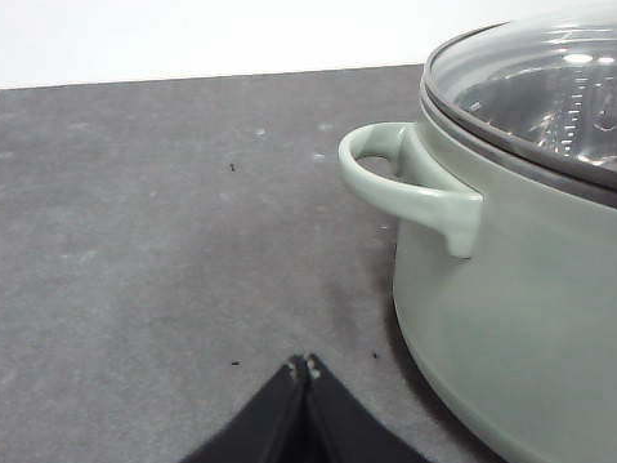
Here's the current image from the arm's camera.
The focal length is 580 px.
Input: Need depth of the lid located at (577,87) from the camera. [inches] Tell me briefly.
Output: The lid located at (577,87) sits 12.8 in from the camera.
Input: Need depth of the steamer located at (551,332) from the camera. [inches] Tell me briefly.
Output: The steamer located at (551,332) sits 7.3 in from the camera.
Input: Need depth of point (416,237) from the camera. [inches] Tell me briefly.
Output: Point (416,237) sits 9.4 in from the camera.
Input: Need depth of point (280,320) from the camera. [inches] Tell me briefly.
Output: Point (280,320) sits 13.0 in from the camera.
